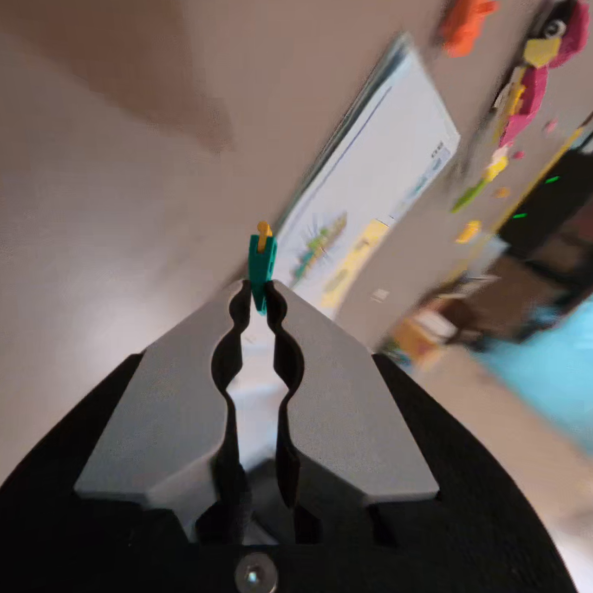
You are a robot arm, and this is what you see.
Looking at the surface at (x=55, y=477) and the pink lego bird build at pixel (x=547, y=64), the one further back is the pink lego bird build at pixel (x=547, y=64).
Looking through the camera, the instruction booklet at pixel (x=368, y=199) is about 24.6 cm away.
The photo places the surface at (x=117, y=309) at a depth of 16.3 cm.
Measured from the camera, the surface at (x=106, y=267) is 14.3 cm away.
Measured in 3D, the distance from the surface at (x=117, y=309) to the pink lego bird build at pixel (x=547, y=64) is 28.4 cm.
